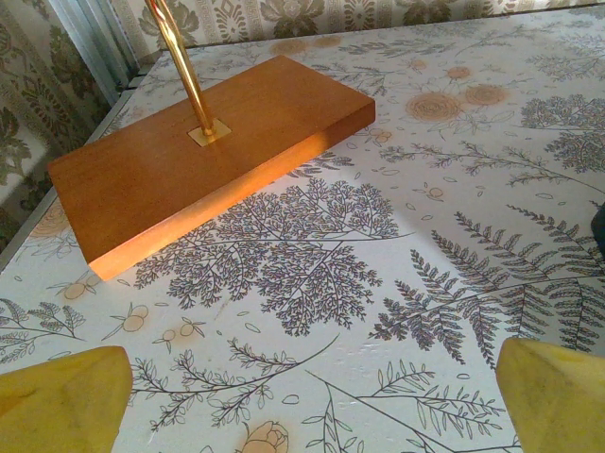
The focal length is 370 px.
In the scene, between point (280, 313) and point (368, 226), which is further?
point (368, 226)

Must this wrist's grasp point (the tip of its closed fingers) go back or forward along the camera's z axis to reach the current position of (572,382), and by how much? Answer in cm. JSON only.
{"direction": "back", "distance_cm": 2.5}

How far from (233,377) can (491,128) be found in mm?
228

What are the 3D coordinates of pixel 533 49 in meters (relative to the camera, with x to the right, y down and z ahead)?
(0.198, -0.154, 0.316)

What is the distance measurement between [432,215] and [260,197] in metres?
0.11

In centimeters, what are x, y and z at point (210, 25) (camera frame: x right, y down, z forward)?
(-10.8, -22.9, 41.4)

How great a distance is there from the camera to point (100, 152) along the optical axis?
266 mm

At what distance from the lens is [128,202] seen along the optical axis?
22.6cm

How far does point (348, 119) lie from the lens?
0.26 meters

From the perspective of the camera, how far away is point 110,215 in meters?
0.22

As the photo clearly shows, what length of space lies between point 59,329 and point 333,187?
0.17 meters

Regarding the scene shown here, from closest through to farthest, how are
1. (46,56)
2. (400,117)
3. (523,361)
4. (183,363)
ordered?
(523,361) < (183,363) < (400,117) < (46,56)

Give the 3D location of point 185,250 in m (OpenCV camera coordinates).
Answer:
(-0.071, 0.014, 0.217)

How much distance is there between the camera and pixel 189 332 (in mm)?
181

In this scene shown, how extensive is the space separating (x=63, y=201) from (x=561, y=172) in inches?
12.17

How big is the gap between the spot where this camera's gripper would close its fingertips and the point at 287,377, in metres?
0.07

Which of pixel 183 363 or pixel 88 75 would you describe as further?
pixel 88 75

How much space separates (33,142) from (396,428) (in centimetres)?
39.1

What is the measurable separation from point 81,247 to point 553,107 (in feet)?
1.06

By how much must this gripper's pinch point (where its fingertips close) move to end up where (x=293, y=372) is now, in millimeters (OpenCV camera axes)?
(-7, 30, 68)

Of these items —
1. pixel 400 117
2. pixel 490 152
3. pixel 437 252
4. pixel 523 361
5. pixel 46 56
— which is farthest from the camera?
pixel 46 56

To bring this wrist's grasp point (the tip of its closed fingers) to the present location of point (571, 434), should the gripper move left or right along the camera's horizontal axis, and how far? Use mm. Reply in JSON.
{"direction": "right", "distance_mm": 48}

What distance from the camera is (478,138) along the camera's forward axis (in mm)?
248

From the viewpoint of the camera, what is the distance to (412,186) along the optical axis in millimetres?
226

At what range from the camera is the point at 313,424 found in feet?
0.48

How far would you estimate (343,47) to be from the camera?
365 millimetres

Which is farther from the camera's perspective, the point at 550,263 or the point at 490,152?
the point at 490,152
